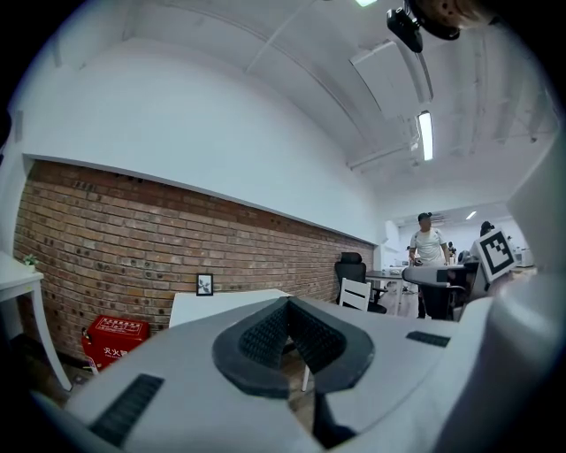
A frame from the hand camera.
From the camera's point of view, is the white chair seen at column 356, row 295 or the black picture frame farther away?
the white chair
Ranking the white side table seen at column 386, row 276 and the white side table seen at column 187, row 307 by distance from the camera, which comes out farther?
the white side table seen at column 386, row 276
